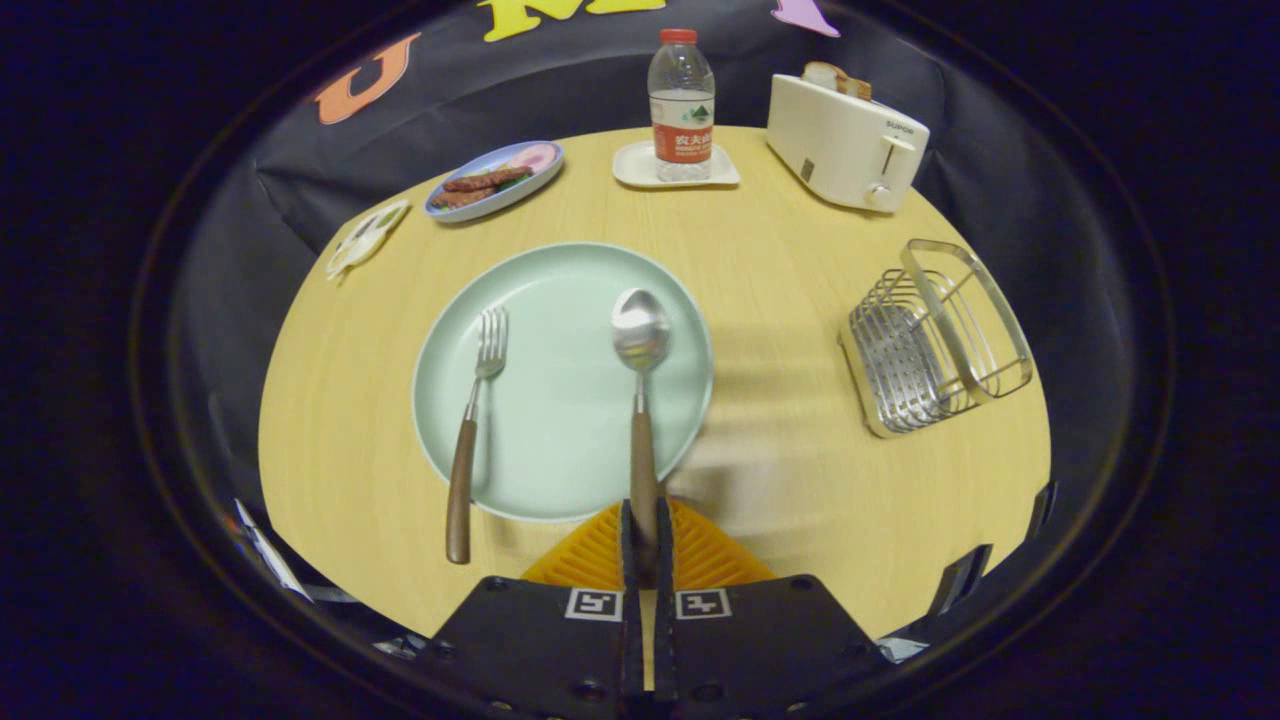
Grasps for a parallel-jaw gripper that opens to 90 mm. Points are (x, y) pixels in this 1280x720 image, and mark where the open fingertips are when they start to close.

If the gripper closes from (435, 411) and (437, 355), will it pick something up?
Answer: No

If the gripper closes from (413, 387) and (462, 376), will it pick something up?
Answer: Yes

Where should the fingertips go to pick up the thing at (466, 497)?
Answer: [[597, 352], [705, 305]]

